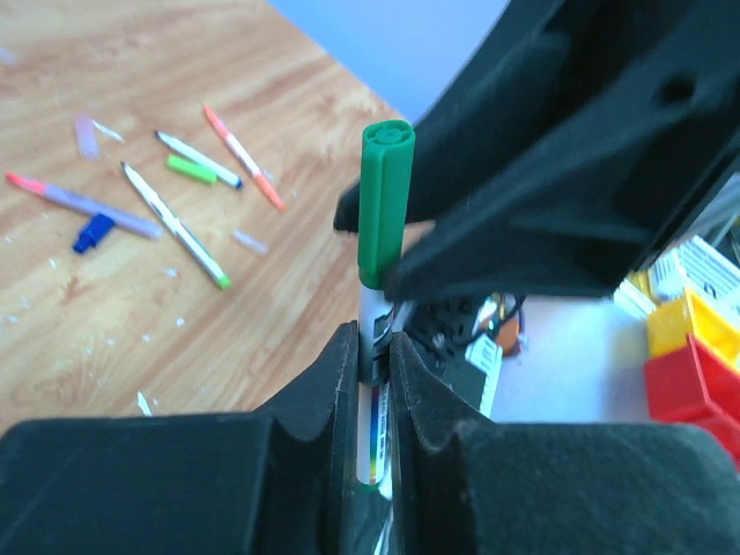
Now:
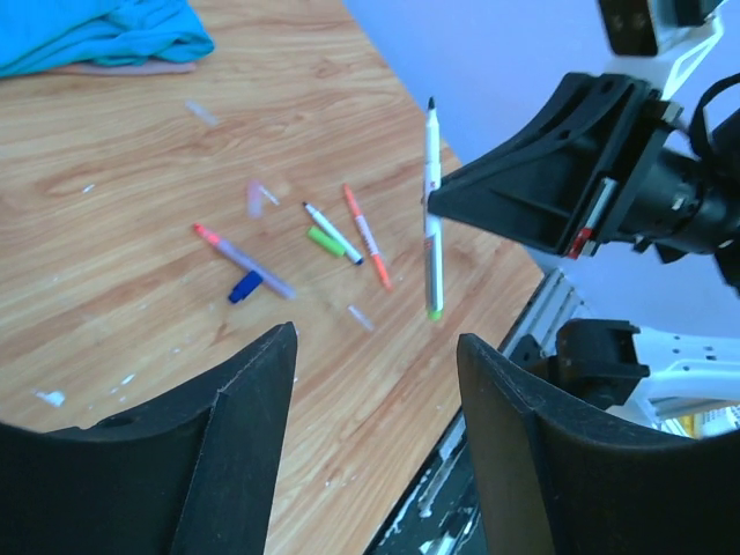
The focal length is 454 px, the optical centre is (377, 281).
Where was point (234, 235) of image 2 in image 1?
[67, 179]
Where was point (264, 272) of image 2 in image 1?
[115, 213]
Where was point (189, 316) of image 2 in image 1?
[22, 278]
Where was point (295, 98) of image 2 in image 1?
[122, 22]
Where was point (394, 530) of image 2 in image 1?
hidden
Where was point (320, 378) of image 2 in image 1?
[213, 314]
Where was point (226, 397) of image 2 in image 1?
on the gripper
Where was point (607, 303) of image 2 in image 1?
hidden
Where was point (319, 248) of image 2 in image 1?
[185, 177]
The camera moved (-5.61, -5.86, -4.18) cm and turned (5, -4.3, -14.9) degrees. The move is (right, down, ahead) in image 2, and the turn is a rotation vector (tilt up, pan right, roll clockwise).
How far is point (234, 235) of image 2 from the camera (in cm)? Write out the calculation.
Same point in image 1: (67, 179)
Lens distortion: small
Corrected for the turn = (67, 179) rotated by (-5, 4.3, 14.9) degrees = (149, 156)
Parallax in x = 149 - 234 = -85 px
Pixels from centre = 149 - 377 = -228 px
Depth = (focal length · move right - pixels from centre · move ahead) / parallax = (454 · (-5.61) - (-228) · (-4.18)) / (-85) = (-2546.94 - 953.04) / (-85) = -3499.98 / (-85) = 41.2 cm
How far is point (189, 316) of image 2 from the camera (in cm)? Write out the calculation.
Same point in image 1: (22, 278)
Lens distortion: small
Corrected for the turn = (22, 278) rotated by (-5, 4.3, 14.9) degrees = (82, 234)
Parallax in x = 82 - 189 = -107 px
Pixels from centre = 82 - 377 = -295 px
Depth = (focal length · move right - pixels from centre · move ahead) / parallax = (454 · (-5.61) - (-295) · (-4.18)) / (-107) = (-2546.94 - 1233.1) / (-107) = -3780.04 / (-107) = 35.3 cm
